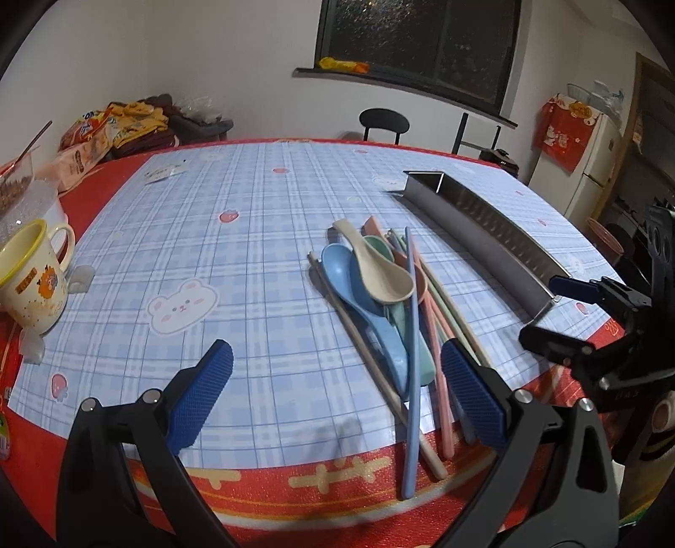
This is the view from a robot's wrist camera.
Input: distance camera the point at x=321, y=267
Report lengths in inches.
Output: 9.9 in
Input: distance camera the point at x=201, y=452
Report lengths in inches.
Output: 4.5 in
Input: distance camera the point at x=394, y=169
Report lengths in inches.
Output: 19.5 in
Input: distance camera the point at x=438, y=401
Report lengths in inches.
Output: 6.2 in
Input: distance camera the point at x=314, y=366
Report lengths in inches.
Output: 6.9 in
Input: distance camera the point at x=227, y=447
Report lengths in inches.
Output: 4.8 in
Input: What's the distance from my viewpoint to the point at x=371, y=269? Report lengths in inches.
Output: 9.0 in
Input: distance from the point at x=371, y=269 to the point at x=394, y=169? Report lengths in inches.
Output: 13.7 in
